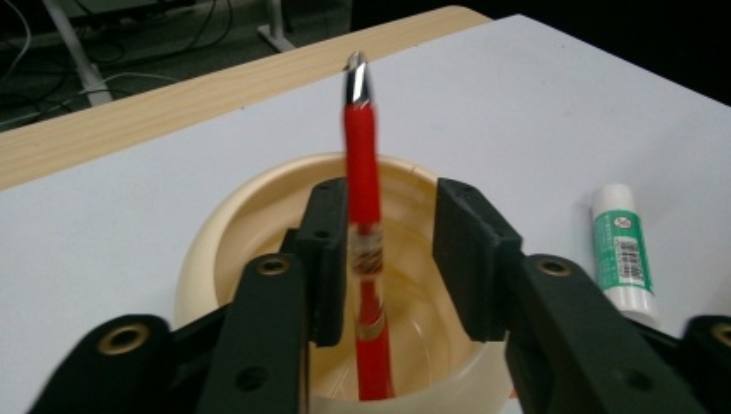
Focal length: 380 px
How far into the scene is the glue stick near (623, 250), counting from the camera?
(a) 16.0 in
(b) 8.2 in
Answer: b
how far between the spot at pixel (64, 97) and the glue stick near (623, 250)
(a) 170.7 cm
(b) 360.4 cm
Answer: a
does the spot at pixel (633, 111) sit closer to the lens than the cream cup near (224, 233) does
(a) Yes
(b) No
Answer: b
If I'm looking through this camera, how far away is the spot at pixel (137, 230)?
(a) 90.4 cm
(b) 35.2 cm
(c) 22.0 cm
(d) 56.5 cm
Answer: c
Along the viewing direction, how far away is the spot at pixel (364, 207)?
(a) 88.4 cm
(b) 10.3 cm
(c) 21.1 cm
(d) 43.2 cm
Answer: b
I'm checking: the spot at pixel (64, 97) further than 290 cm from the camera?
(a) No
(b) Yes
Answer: a
